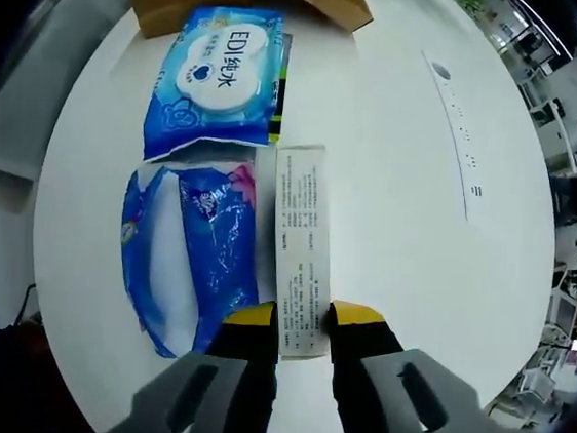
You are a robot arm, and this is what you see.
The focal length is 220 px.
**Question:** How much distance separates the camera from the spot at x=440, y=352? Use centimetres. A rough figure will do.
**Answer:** ~17cm

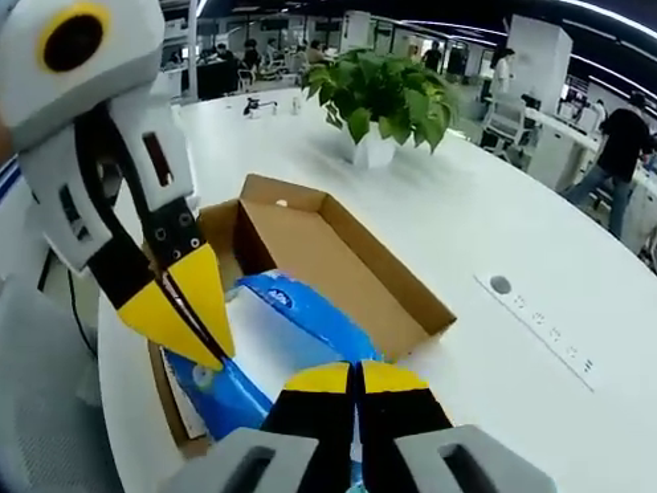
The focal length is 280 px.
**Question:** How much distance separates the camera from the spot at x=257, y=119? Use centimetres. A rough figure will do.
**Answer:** ~101cm

